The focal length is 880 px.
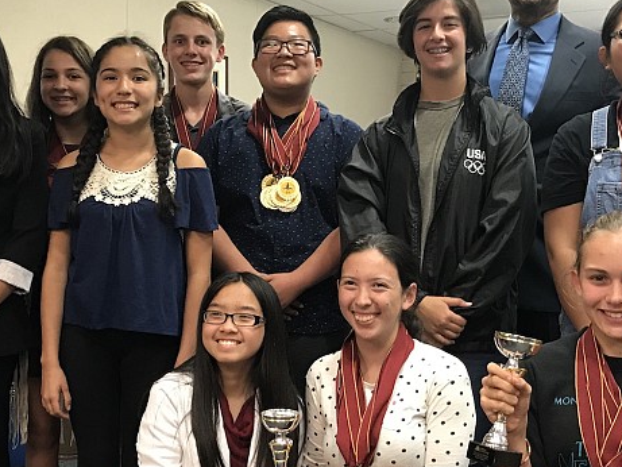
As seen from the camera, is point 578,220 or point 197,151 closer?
point 578,220

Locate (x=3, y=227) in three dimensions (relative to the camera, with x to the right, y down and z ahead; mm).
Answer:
(-922, -17, 2606)

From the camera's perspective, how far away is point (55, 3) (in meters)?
5.57

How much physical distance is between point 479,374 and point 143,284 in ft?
3.26

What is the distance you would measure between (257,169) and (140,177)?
382 millimetres

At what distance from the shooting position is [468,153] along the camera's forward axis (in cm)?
254

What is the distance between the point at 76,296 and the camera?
8.24 feet

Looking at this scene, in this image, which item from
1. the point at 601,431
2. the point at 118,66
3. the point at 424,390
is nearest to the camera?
the point at 601,431

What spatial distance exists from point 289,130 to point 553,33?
0.96m

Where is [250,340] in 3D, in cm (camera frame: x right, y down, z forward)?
(-16, 28, 224)

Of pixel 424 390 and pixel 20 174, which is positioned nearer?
pixel 424 390

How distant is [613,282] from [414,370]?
0.59 m

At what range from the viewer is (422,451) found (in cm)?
211

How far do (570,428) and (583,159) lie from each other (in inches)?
36.4

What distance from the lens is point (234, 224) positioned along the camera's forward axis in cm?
281

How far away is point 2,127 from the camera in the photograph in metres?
2.60

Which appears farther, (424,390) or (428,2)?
(428,2)

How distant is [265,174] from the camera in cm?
276

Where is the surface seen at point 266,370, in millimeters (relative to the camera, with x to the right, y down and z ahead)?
(-117, 360, 2277)

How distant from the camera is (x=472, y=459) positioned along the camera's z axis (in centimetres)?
228

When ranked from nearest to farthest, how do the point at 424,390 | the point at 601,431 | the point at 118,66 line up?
the point at 601,431 < the point at 424,390 < the point at 118,66

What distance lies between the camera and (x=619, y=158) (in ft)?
7.69

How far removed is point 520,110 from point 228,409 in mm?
1410
